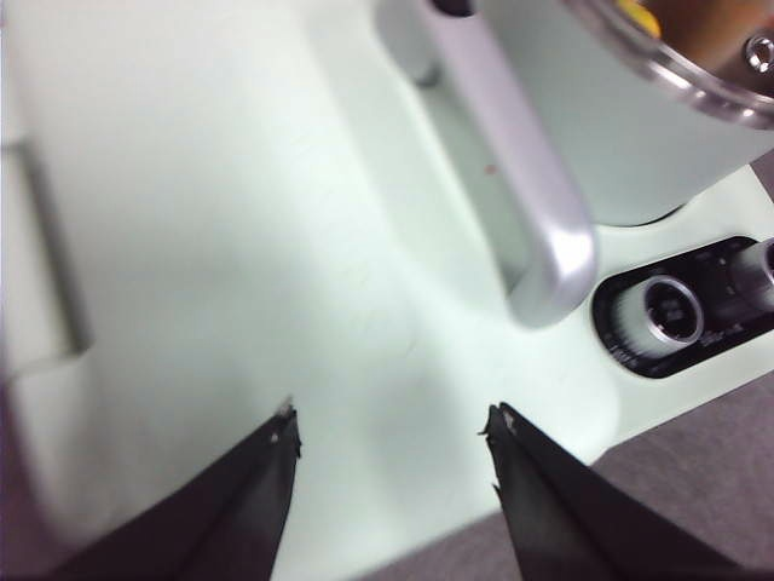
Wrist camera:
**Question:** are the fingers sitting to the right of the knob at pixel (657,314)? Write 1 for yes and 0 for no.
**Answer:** 0

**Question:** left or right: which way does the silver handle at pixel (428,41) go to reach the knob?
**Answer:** right

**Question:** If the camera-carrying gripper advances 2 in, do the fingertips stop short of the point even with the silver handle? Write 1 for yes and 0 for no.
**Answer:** 1

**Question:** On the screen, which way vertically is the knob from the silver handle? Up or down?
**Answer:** down

